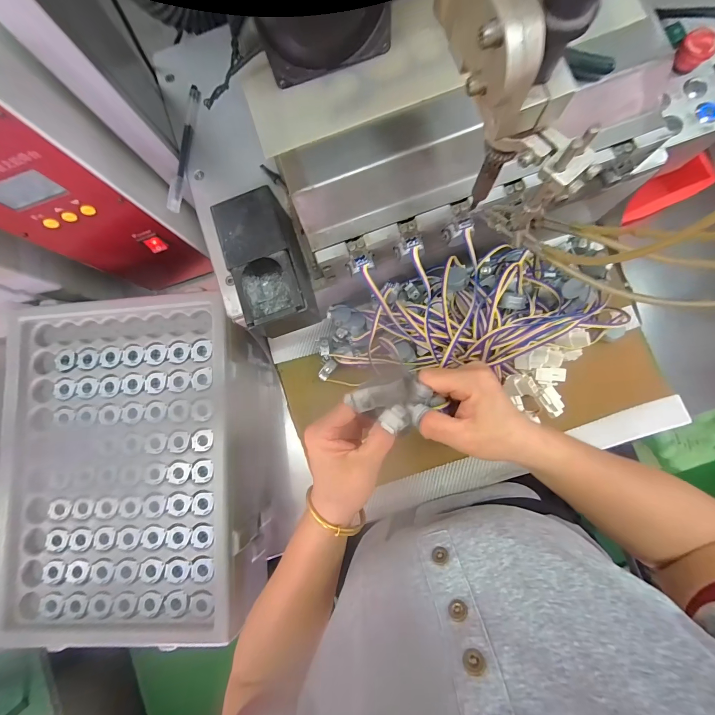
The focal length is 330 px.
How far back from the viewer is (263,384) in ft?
1.569

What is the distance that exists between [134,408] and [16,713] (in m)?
2.023

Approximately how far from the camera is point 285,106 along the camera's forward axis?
0.260m

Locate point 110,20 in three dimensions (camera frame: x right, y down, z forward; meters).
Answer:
(-0.230, -0.314, 0.305)

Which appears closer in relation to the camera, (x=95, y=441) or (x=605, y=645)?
(x=605, y=645)

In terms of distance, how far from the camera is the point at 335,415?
24.9 centimetres

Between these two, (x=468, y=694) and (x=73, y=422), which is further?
(x=73, y=422)

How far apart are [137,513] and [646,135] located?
0.616 metres

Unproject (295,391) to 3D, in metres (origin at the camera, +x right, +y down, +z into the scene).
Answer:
(-0.081, 0.045, 0.431)

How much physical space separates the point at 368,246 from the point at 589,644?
283 millimetres

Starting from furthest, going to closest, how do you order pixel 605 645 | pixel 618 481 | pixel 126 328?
pixel 126 328
pixel 618 481
pixel 605 645

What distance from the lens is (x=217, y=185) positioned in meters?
0.361

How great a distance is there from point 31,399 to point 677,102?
806mm

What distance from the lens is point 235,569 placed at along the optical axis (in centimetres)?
36.5

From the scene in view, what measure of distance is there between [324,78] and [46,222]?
0.971ft

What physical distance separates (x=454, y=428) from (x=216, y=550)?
0.314 meters

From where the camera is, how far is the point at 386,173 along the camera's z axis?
0.346 meters

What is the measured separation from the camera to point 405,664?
0.193 meters

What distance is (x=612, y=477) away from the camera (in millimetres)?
253

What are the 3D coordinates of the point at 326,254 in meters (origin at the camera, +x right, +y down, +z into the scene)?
(-0.026, -0.085, 0.268)

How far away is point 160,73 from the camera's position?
374 millimetres

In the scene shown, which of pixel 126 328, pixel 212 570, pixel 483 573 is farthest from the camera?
pixel 126 328

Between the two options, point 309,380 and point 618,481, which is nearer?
point 618,481
